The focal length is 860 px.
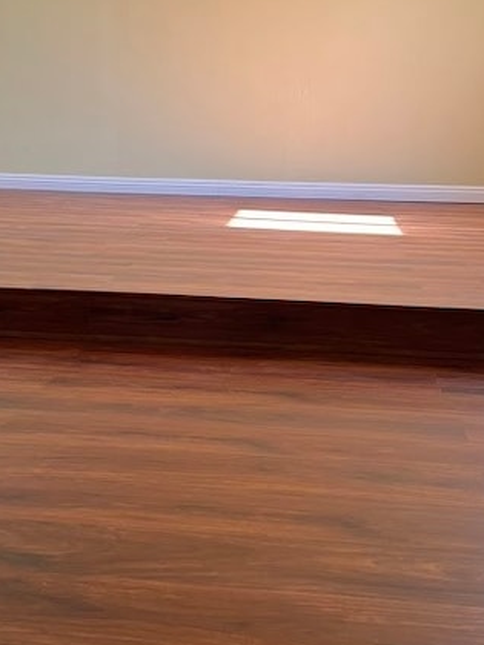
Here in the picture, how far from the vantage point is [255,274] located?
10.1 ft

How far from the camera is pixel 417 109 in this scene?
555 centimetres

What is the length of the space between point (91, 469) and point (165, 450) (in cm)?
18

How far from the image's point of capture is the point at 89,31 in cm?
561

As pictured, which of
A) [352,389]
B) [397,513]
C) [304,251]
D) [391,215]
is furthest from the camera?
[391,215]

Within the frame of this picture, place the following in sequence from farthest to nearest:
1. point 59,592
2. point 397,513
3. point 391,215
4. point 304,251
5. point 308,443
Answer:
point 391,215, point 304,251, point 308,443, point 397,513, point 59,592

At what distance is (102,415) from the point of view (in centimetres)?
207

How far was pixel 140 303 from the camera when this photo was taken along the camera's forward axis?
8.93ft

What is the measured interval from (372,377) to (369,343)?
24cm

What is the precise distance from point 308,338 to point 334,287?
0.26 meters

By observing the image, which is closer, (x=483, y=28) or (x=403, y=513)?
(x=403, y=513)

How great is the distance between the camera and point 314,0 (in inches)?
215

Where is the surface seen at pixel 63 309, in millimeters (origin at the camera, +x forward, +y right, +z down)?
(2736, -569, -42)

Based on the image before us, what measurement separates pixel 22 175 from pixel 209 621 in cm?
504

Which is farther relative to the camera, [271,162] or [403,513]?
[271,162]

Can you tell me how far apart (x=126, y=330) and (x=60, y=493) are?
1.15 metres

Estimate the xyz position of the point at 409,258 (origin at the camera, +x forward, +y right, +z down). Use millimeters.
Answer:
(3484, 667, -256)

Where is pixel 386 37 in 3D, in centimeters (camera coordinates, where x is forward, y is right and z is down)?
(547, 91, -180)

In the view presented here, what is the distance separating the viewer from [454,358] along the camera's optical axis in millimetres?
2652

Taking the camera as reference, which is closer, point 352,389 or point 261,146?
point 352,389

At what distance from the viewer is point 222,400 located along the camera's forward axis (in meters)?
2.22

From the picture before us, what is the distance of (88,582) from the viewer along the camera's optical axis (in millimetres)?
1322

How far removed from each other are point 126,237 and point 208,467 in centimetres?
221
